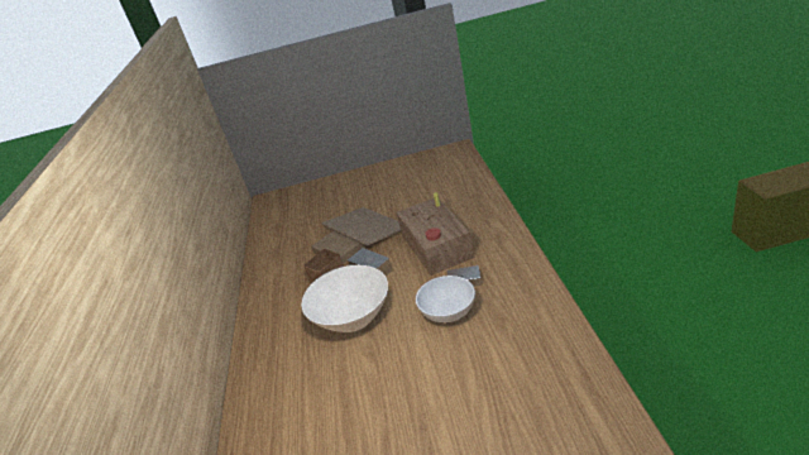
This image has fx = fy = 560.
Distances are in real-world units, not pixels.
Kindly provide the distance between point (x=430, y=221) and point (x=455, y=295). about 20.7 centimeters
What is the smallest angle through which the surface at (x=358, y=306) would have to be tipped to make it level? about 2°
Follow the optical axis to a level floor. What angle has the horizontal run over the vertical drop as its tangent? about 57°
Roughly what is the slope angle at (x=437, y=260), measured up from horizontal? about 90°
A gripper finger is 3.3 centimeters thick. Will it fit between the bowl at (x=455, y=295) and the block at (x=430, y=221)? yes
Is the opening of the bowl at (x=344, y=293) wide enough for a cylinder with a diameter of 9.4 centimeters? yes
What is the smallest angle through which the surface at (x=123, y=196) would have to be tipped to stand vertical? about 0°
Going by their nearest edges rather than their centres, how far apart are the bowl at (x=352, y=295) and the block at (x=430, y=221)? about 10.3 centimeters
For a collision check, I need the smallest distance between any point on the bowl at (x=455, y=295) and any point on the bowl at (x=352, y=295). about 5.8 centimeters
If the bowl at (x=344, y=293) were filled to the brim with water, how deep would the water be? about 6.2 centimeters
